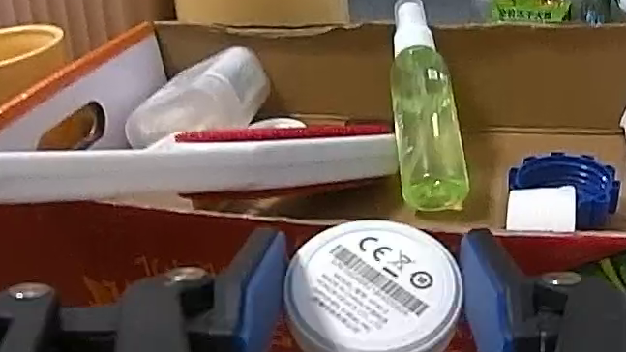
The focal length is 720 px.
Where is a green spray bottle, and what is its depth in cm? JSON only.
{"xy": [427, 129], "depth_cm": 35.2}
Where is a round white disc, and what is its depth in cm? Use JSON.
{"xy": [375, 303], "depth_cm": 13.0}
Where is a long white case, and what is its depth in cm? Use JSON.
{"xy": [176, 168], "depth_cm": 26.4}
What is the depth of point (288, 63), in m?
0.454
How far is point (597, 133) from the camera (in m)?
0.423
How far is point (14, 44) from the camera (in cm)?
46.1
